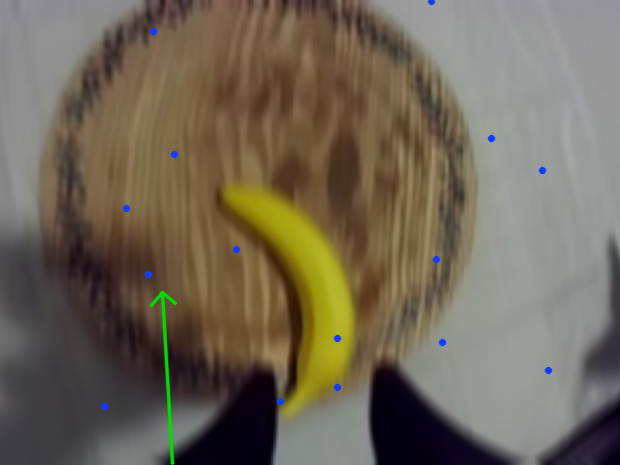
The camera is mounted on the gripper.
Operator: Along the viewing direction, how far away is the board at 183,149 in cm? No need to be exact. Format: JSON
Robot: {"value_cm": 34}
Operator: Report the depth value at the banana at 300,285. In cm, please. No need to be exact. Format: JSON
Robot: {"value_cm": 34}
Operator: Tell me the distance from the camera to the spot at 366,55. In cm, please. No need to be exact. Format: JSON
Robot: {"value_cm": 38}
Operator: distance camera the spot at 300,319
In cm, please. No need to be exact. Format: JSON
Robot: {"value_cm": 35}
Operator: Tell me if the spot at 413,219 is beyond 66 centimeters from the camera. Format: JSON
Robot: {"value": false}
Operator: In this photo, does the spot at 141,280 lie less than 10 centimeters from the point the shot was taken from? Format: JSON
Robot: {"value": false}
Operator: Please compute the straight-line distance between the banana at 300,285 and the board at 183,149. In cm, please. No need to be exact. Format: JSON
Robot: {"value_cm": 13}
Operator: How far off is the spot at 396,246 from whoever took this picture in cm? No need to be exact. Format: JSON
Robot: {"value_cm": 37}
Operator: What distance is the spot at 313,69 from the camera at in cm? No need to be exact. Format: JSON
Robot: {"value_cm": 37}
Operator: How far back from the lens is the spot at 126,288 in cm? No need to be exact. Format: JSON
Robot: {"value_cm": 32}
